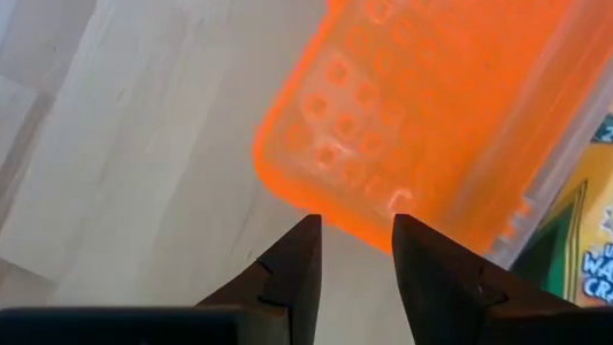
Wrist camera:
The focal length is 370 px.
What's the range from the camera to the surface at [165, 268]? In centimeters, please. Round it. I'd say 23 centimeters.
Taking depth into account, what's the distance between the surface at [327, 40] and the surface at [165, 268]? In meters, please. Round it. Straight line: 0.17 meters.
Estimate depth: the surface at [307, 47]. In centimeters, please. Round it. Around 23 centimeters.
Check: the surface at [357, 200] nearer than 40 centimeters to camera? yes
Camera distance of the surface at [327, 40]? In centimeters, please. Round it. Roughly 22 centimeters.
